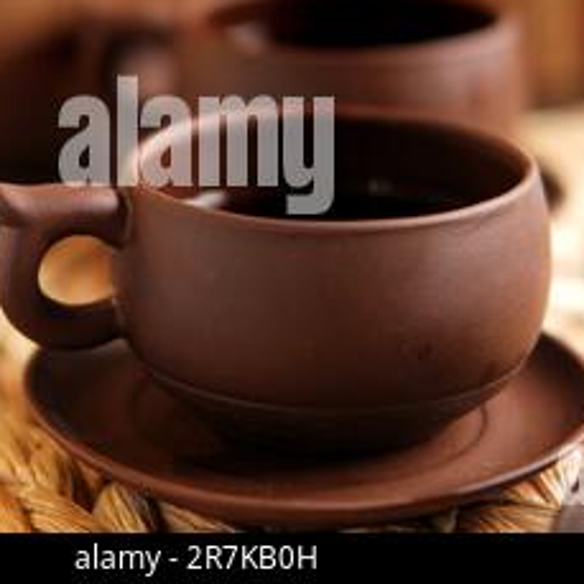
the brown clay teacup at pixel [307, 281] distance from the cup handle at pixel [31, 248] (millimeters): 50
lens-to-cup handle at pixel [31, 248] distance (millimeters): 438
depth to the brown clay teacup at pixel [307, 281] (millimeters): 416
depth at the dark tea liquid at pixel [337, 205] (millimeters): 466
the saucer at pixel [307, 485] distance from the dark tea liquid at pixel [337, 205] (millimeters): 61
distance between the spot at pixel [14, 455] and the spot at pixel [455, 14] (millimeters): 179
